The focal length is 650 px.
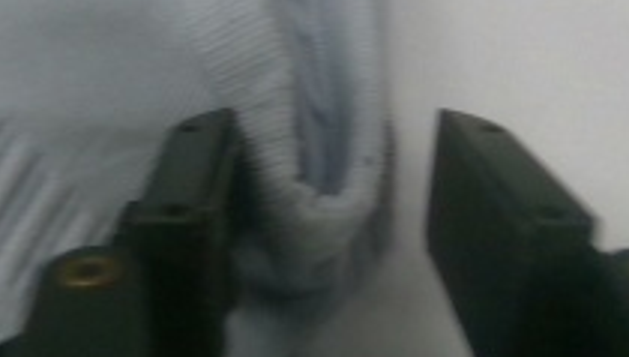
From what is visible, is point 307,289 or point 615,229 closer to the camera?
point 307,289

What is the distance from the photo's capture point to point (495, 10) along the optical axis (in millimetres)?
185

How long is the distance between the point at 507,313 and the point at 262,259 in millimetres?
46

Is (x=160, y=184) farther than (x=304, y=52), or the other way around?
(x=304, y=52)

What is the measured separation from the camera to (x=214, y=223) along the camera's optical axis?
7.6cm

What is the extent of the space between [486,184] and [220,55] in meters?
0.051

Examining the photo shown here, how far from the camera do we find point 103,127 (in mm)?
114

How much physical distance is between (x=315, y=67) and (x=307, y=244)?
0.065 m

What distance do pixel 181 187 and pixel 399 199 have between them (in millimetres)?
89

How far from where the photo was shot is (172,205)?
7.4 centimetres

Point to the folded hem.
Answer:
(310, 163)

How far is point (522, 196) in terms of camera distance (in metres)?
0.078

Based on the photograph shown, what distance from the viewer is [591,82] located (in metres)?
0.176

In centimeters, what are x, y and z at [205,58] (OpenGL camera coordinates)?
(-1.9, 2.1, -11.2)

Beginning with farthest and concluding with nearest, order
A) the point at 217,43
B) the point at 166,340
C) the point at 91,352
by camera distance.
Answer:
the point at 217,43
the point at 166,340
the point at 91,352

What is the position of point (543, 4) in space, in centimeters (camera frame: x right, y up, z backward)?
(6.5, 5.0, -18.6)

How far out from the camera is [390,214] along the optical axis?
15.7 cm

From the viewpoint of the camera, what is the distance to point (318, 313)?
144 mm
